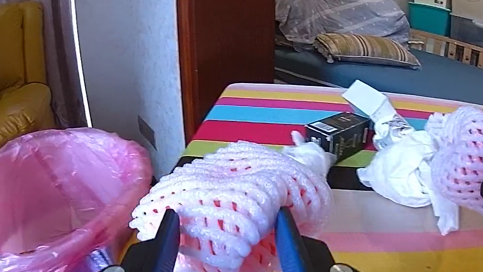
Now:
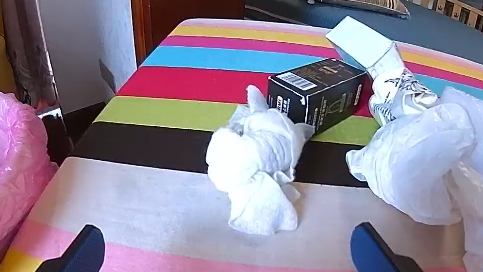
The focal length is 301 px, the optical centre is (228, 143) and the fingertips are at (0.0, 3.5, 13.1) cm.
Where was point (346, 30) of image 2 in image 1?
[356, 90]
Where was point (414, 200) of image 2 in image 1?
[400, 191]
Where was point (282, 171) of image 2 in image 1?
[319, 176]
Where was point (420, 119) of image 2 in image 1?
[400, 142]
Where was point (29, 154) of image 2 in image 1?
[144, 177]
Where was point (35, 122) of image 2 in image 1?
[144, 154]
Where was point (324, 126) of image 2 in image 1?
[343, 156]
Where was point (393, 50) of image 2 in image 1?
[387, 102]
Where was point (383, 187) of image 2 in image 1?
[380, 186]
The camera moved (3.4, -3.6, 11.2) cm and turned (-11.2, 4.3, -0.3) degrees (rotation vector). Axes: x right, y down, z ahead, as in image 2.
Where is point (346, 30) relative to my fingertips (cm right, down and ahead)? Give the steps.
In image 1: (356, 90)
Lens distortion: too large to triangulate
Depth ≈ 25.8 cm
Right of the camera ≈ 11.4 cm
Down from the camera ≈ -10.8 cm
From the fingertips = (right, down, depth) - fingertips = (11.4, -10.8, 25.8) - (0.0, 3.5, 13.1) = (11.4, -14.3, 12.7) cm
Between the fingers? no
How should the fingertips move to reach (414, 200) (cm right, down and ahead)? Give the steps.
In image 1: (400, 191)
Lens distortion: noticeable, but triangulation still works here
Corrected for the turn = (400, 191) rotated by (11.2, -4.3, 0.3) degrees = (369, 132)
Shift in y = 132 - 200 = -68 px
Pixels from centre = 132 - 143 = -11 px
Depth = (focal length × move down - pixels from centre × move ahead) / shift = (301 × (-3.6) - (-11) × 11.2) / (-68) = (-1083.6 - (-123.2)) / (-68) = -960.4 / (-68) = 14.1 cm
Right of the camera ≈ 10.3 cm
Down from the camera ≈ 3.1 cm
From the fingertips = (right, down, depth) - fingertips = (10.3, 3.1, 14.1) - (0.0, 3.5, 13.1) = (10.3, -0.4, 1.0) cm
Between the fingers? no
